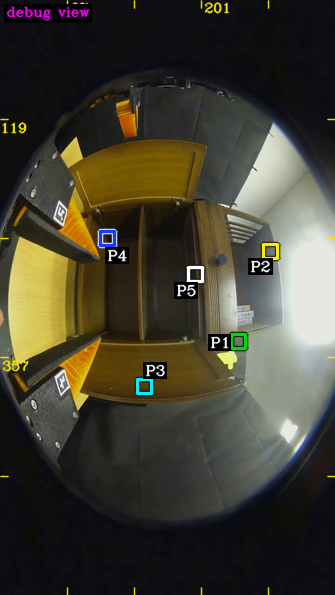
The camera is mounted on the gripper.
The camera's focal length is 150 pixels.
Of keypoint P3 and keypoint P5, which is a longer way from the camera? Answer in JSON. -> {"estimate": "keypoint P5"}
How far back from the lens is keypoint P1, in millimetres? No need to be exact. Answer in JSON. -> {"estimate_mm": 1155}
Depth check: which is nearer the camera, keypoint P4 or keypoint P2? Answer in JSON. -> {"estimate": "keypoint P2"}
